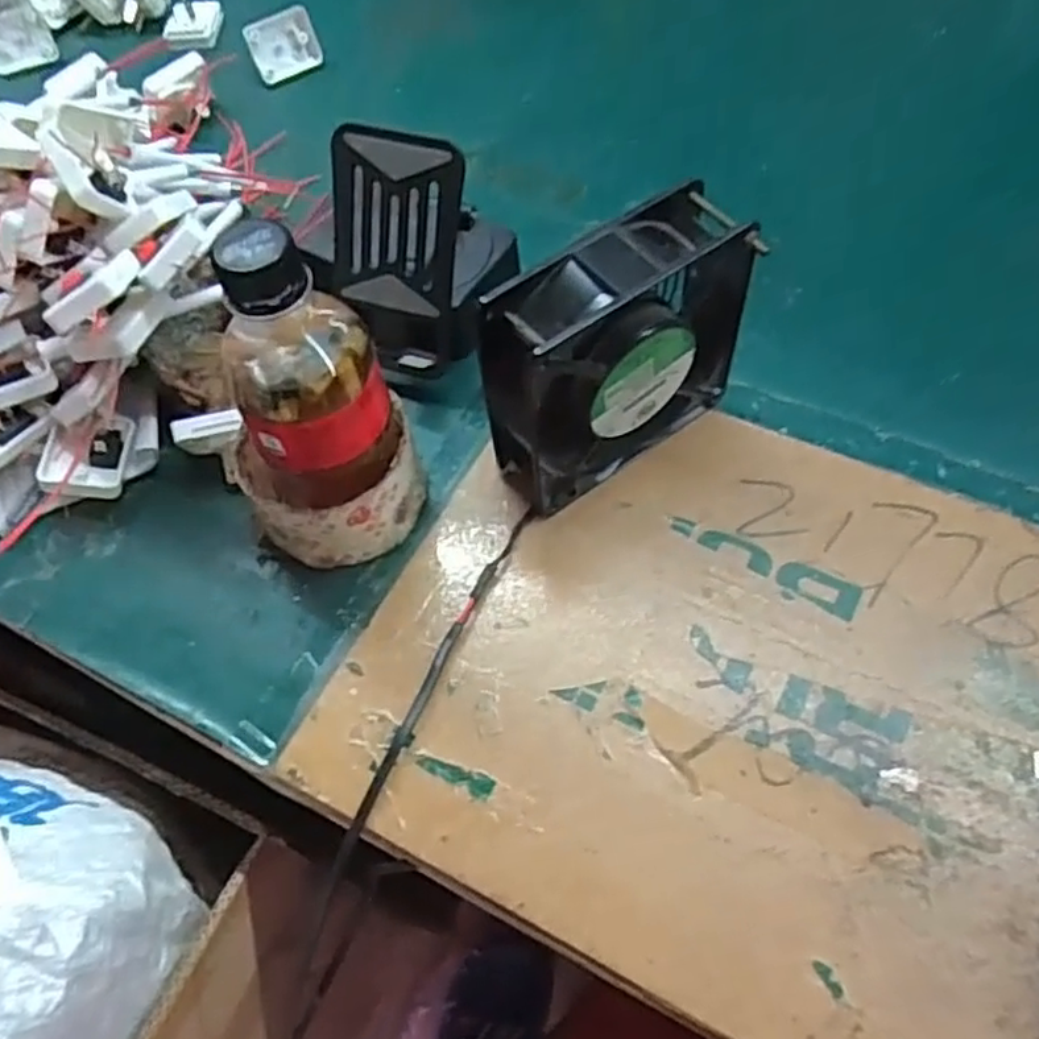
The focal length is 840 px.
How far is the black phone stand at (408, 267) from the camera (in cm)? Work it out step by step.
Opposite edges: (331, 147), (475, 325)
Physical size ≈ 12.0 cm
Size in pixels = √((475 - 331)² + (325 - 147)²) = 229 px
Distance = focal length · physical size / size in pixels = 840 · 12.0 / 229 = 44.0 cm
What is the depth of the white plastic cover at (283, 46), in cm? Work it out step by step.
Opposite edges: (251, 60), (316, 33)
Physical size ≈ 5.1 cm
Size in pixels = √((316 - 251)² + (60 - 33)²) = 70 px
Distance = focal length · physical size / size in pixels = 840 · 5.1 / 70 = 61.2 cm
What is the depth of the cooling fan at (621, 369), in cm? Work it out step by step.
Opposite edges: (489, 426), (765, 242)
Physical size ≈ 15.2 cm
Size in pixels = √((765 - 489)² + (426 - 242)²) = 332 px
Distance = focal length · physical size / size in pixels = 840 · 15.2 / 332 = 38.5 cm
